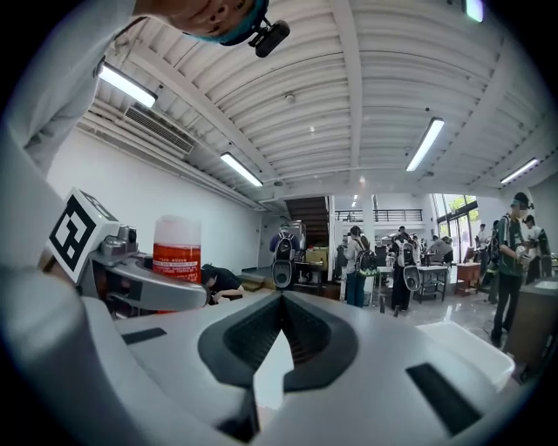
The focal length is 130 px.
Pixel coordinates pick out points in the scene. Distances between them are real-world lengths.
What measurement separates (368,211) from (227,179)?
3.904 metres

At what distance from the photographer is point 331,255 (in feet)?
11.292

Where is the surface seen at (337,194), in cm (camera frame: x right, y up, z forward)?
(154.2, 85.5, 340.6)

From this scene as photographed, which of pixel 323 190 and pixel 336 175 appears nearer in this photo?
pixel 336 175

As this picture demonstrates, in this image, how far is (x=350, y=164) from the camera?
2367mm

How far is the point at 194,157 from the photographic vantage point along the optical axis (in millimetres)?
2421

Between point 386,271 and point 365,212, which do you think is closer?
point 386,271

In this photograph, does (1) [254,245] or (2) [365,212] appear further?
(1) [254,245]

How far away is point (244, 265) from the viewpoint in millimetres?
4470

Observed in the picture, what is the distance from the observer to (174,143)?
64.69 inches

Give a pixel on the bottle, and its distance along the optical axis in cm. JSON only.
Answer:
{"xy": [176, 248], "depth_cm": 12.3}

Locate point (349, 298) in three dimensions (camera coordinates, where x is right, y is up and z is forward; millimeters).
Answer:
(1280, -1390, 2152)

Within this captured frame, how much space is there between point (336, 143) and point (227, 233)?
143.99 inches

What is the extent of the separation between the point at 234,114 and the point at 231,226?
10.226 feet

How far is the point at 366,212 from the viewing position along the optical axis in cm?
293.2

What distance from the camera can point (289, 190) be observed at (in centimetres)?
384.5

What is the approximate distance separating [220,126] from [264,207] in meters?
3.224

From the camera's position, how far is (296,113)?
151.1 cm
